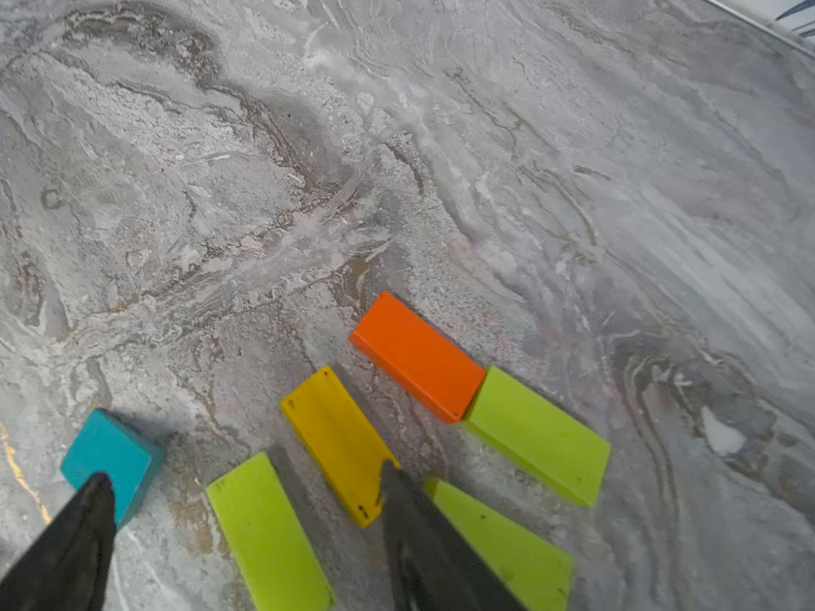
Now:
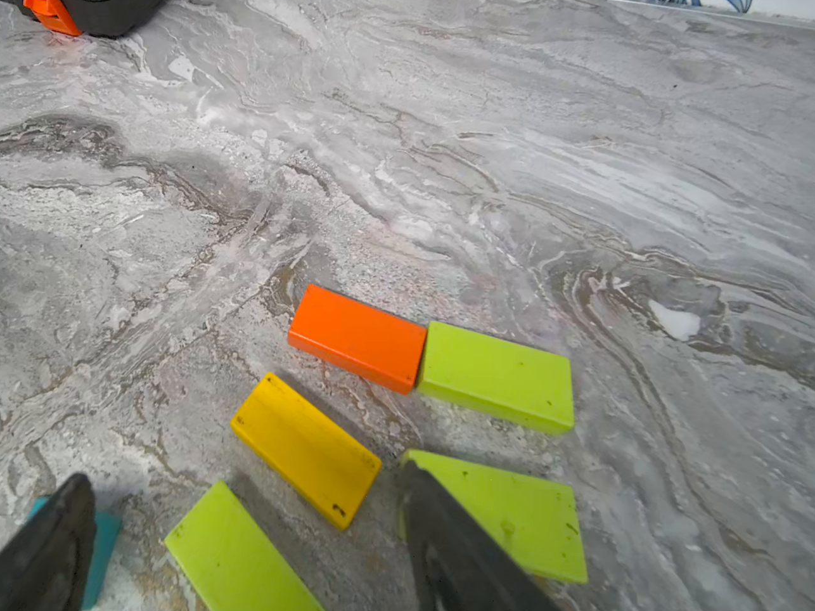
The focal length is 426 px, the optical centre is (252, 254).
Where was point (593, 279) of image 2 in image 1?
[657, 368]
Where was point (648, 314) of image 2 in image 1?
[697, 419]
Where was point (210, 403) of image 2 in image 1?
[262, 372]
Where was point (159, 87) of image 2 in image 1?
[269, 4]
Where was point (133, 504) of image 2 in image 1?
[178, 442]
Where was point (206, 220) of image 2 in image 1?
[292, 181]
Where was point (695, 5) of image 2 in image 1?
out of view
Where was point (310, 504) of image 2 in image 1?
[335, 493]
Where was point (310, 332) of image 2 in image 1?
[373, 338]
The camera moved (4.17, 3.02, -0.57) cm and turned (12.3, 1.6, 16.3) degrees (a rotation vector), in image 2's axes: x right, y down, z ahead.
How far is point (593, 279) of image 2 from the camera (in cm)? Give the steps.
Same point in image 1: (657, 368)
Lens distortion: small
Without the rotation = (657, 368) rotated by (-12.3, -1.6, -16.3) degrees = (684, 343)
Shift in x = 684 - 593 = 91 px
Pixels from centre = 684 - 252 = 432 px
Depth = (focal length * move right - pixels from centre * move ahead) / shift = (426 * 4.17 - 432 * (-0.57)) / 91 = (1776.42 - (-246.24)) / 91 = 2022.66 / 91 = 22.2 cm
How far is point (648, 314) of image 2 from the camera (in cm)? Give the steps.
Same point in image 1: (697, 419)
Lens distortion: small, but non-square pixels can throw off triangulation
Depth ≈ 22.0 cm
